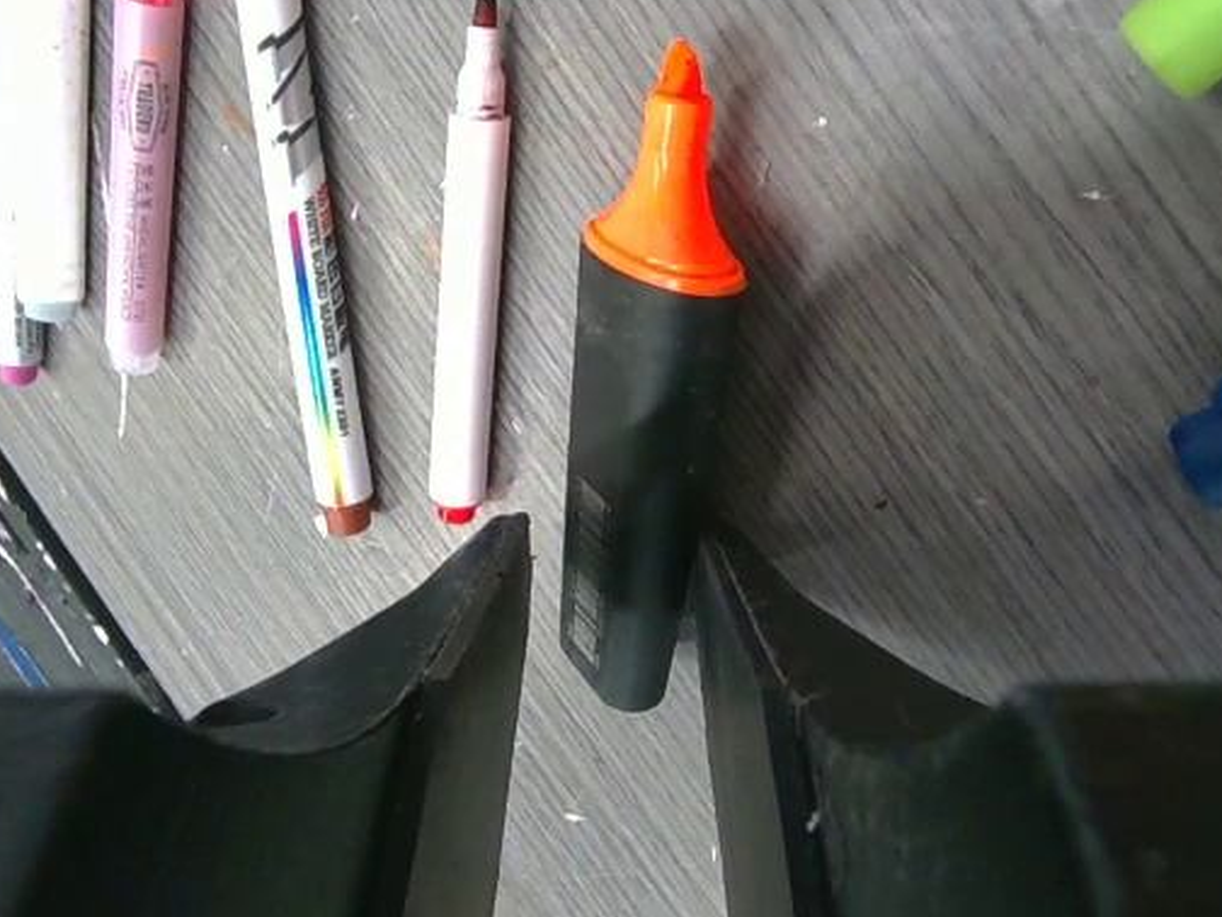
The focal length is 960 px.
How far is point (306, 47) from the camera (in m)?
0.156
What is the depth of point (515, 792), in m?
0.203
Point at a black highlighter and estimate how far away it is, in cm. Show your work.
Position in the image: (646, 440)
Endpoints: (572, 371), (727, 380)
Apparent size = √((727 - 572)² + (380 - 371)²) = 155 px
Physical size ≈ 2.2 cm
Depth = focal length · physical size / apparent size = 960 · 2.2 / 155 = 13.6 cm
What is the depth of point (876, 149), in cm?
11.6
